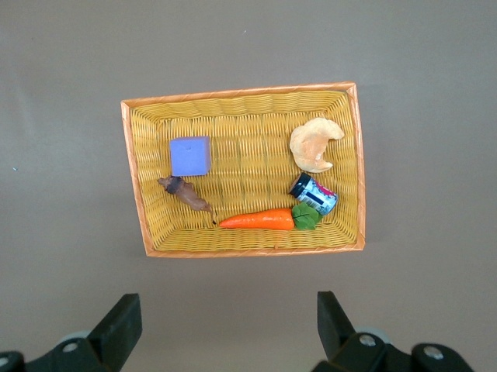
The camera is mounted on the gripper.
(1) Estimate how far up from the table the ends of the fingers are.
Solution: 412mm
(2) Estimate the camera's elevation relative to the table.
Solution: 565mm
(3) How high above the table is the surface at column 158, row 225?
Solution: 42mm
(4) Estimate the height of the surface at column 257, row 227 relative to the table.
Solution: 20mm
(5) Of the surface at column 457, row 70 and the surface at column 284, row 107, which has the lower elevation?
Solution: The surface at column 457, row 70
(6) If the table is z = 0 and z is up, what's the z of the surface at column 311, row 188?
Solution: 45mm
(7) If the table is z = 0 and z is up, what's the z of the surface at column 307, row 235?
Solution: 29mm
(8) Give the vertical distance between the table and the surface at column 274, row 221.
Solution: 31mm
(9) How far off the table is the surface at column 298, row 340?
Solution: 0mm
